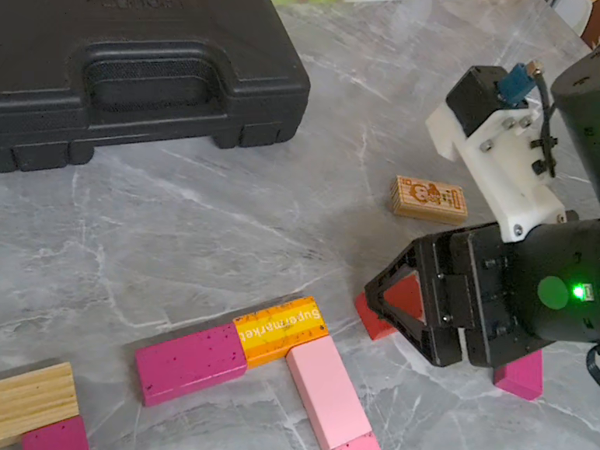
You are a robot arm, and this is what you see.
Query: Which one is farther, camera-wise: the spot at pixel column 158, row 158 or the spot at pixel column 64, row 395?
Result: the spot at pixel column 158, row 158
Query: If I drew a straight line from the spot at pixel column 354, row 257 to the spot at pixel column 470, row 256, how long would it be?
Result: 14.2 centimeters
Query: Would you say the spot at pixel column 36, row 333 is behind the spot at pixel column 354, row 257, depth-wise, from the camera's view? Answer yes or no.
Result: no
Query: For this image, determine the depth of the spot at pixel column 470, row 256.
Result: 26.0 centimeters
